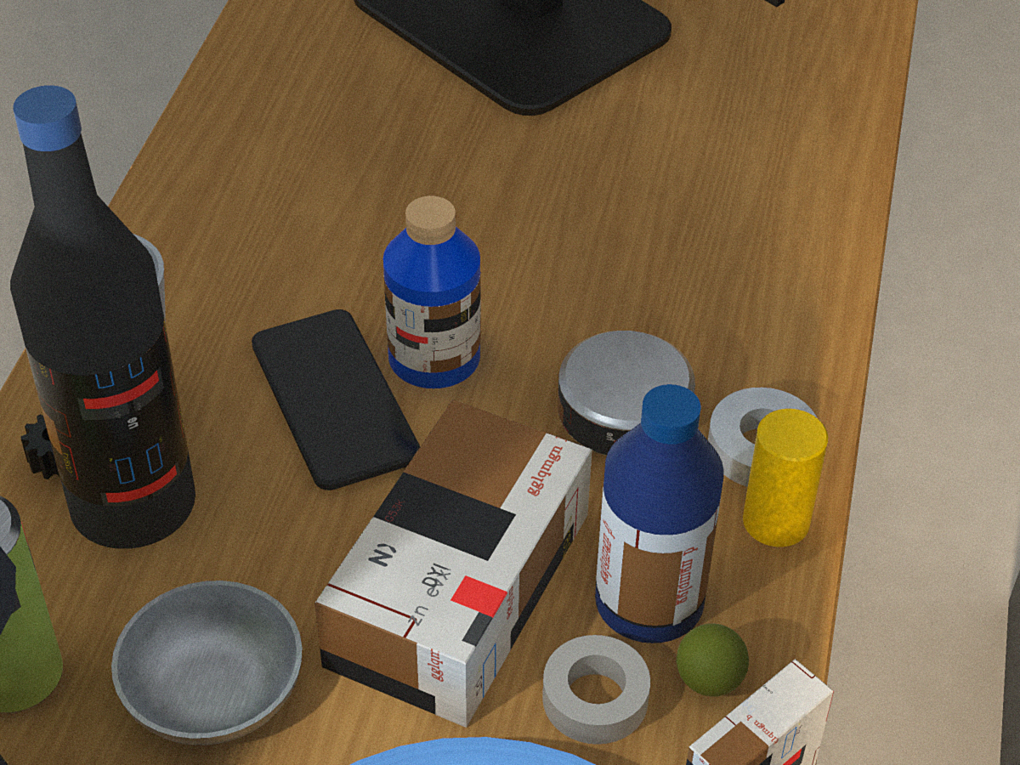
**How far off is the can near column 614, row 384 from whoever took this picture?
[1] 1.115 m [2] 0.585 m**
[1] 1.115 m

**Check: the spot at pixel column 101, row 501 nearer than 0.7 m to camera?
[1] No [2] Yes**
[1] No

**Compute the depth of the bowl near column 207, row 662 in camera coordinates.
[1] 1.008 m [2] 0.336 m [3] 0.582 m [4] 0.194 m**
[1] 1.008 m

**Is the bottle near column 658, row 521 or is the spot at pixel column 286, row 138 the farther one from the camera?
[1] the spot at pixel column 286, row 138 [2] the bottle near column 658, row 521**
[1] the spot at pixel column 286, row 138

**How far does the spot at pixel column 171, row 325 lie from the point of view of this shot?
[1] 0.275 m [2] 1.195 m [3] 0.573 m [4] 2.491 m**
[2] 1.195 m

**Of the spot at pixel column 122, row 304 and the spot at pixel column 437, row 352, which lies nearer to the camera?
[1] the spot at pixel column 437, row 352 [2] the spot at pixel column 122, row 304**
[2] the spot at pixel column 122, row 304

